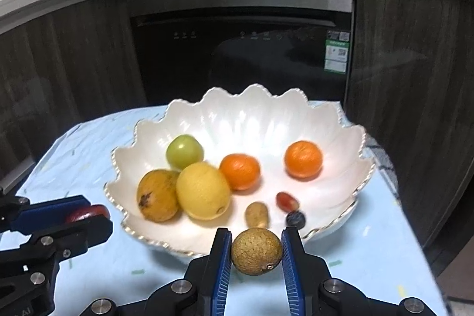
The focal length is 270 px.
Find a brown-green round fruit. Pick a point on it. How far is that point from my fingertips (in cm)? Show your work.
Where the fingertips would meet: pixel (258, 238), depth ≈ 12.9 cm
Brown-green round fruit: pixel (255, 253), depth ≈ 10.7 cm
Forward = object depth − fingertip depth = 10.7 − 12.9 = -2.2 cm
Right of the fingertips ≈ -0.1 cm
Down from the fingertips ≈ 0.0 cm
Total distance = √(forward² + right² + down²) = √((-2.2)² + (-0.1)² + 0.0²) = 2.2 cm
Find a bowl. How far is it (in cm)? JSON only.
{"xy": [255, 123], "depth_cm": 38.4}
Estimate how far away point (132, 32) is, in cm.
64.4
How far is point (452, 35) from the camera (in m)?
0.34
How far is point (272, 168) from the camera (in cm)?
34.0
